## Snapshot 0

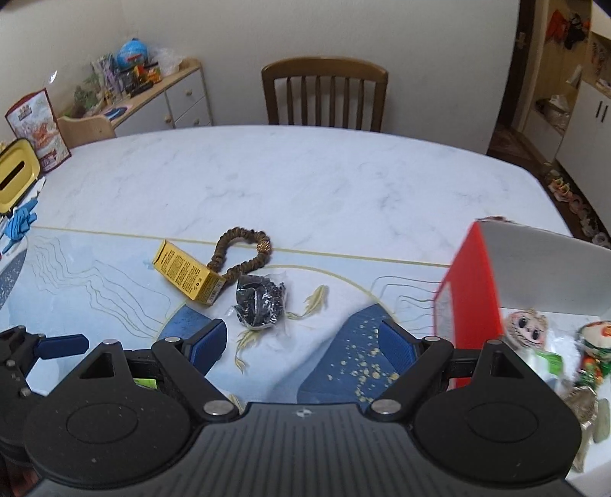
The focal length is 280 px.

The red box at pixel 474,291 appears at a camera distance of 16.8 centimetres.
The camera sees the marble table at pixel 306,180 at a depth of 39.0 centimetres.
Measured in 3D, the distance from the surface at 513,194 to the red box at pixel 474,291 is 33.1 centimetres.
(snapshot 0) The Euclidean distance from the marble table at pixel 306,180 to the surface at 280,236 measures 11.0 centimetres.
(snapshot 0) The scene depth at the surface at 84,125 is 54.9 centimetres.
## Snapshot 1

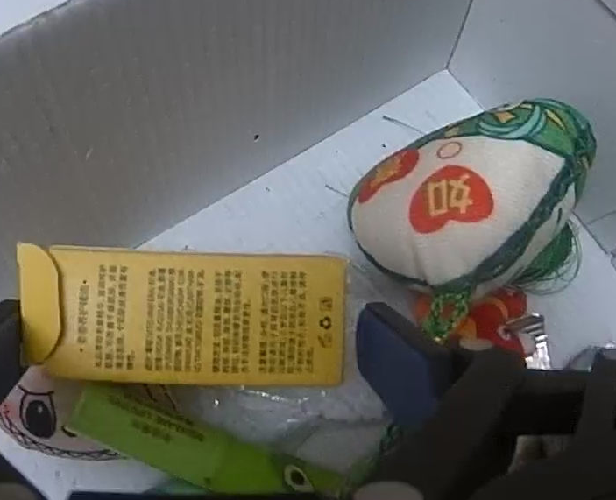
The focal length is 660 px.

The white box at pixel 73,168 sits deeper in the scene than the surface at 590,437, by 8.1 centimetres.
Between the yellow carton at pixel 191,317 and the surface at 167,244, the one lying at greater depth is the surface at 167,244.
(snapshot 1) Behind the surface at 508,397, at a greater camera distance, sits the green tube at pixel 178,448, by 6.7 centimetres.
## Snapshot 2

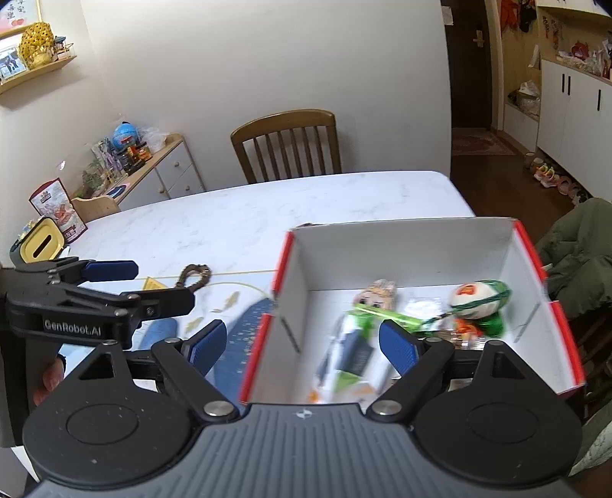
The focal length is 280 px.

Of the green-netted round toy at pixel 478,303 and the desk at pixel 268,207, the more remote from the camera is the desk.
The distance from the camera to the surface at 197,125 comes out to 121.2 centimetres.
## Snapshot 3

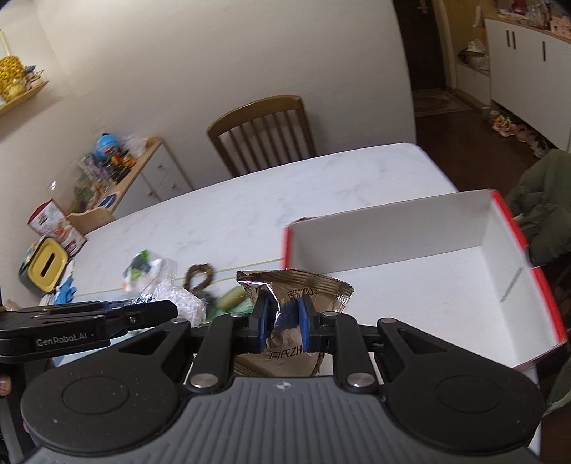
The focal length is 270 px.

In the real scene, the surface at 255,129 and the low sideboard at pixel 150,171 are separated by 52.7 centimetres, point to point.
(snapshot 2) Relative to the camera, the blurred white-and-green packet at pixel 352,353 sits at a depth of 25.3 centimetres.
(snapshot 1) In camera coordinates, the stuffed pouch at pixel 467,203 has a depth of 16.2 centimetres.
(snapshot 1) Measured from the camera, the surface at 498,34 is 21.8 centimetres away.
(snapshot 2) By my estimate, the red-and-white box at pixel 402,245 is 32.4 centimetres from the camera.
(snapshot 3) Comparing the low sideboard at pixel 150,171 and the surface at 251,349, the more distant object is the low sideboard at pixel 150,171.
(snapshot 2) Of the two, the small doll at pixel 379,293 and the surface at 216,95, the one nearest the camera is the small doll at pixel 379,293.
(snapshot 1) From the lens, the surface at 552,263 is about 20.8 centimetres away.
